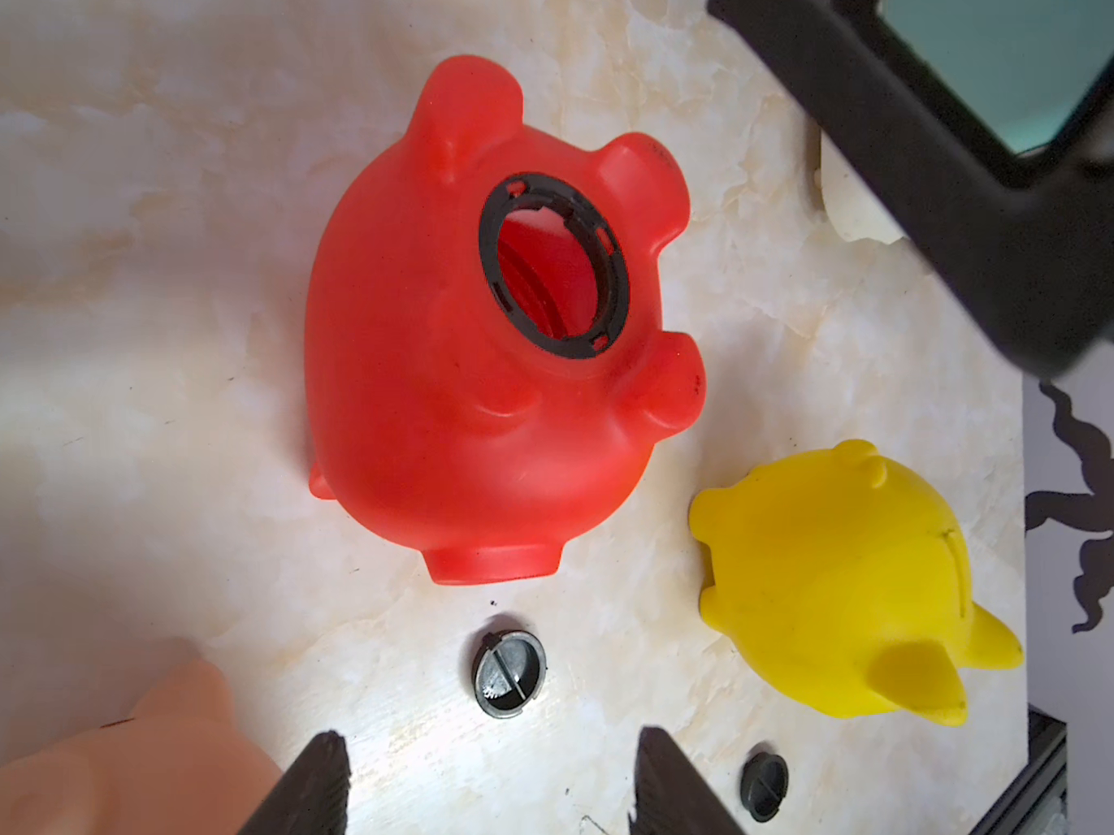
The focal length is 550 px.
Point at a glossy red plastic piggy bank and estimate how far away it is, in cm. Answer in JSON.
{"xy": [503, 379], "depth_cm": 11.3}
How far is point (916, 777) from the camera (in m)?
0.436
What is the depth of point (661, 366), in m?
0.131
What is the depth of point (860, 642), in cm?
22.4
